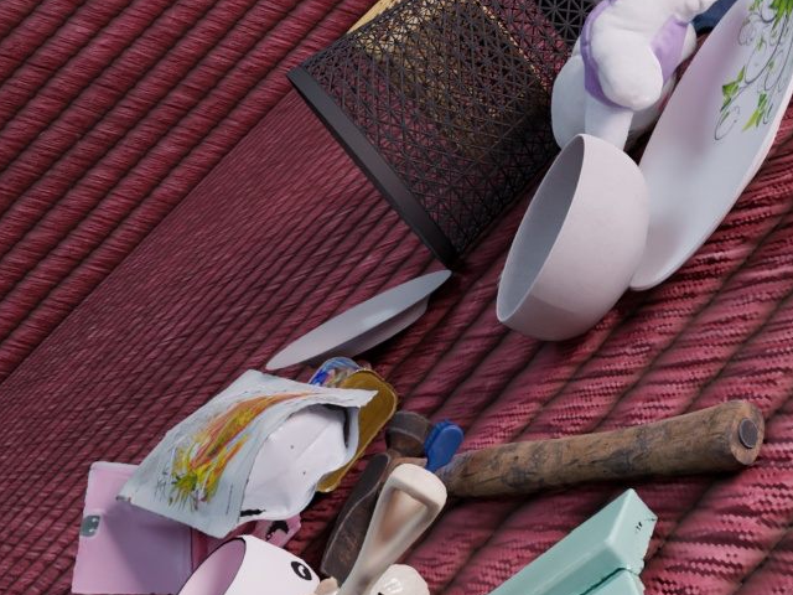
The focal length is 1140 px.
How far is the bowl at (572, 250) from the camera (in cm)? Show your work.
Endpoints: (625, 153), (533, 337)
Actual size ~ 13.3 cm
Size in the image = sqrt((625 - 533)**2 + (337 - 153)**2) = 206 px
Depth = focal length * actual size / size in the image = 1140 * 13.3 / 206 = 73.6 cm
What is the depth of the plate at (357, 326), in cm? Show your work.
Endpoints: (265, 368), (450, 276)
Actual size ~ 17.6 cm
Size in the image = sqrt((450 - 265)**2 + (368 - 276)**2) = 207 px
Depth = focal length * actual size / size in the image = 1140 * 17.6 / 207 = 96.9 cm
